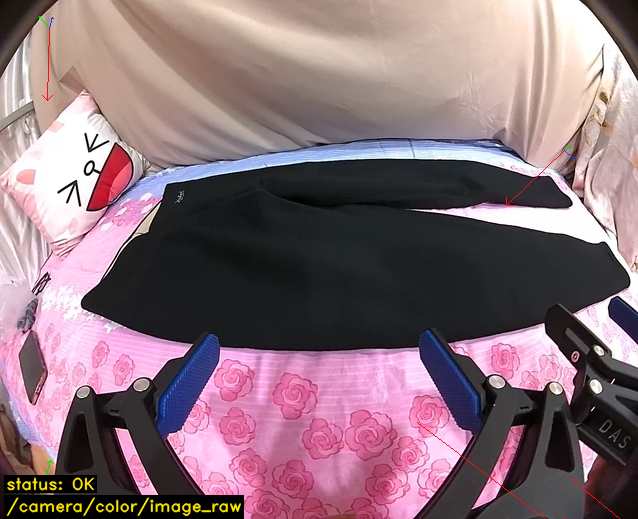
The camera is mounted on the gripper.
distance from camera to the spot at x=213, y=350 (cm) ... 10
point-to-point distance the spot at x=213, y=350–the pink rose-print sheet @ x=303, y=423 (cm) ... 10
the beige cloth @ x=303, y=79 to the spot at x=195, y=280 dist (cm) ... 37
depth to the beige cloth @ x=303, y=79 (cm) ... 35
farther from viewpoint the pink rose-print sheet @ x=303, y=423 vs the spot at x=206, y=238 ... spot at x=206, y=238
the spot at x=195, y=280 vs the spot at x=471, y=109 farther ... spot at x=471, y=109
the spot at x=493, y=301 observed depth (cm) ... 21
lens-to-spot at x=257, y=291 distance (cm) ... 25
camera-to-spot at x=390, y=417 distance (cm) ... 15
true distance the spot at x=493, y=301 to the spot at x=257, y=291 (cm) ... 25
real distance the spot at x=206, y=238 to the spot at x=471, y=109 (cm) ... 56
